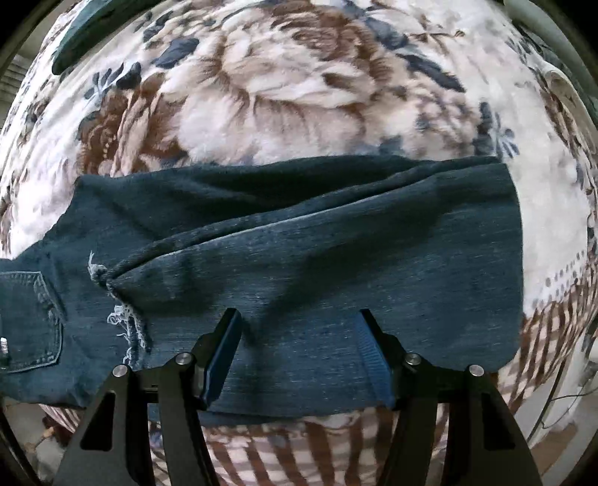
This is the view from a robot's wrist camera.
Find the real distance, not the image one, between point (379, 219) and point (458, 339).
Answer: 11 cm
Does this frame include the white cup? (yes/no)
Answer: no
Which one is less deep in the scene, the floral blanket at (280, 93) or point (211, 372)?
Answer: point (211, 372)
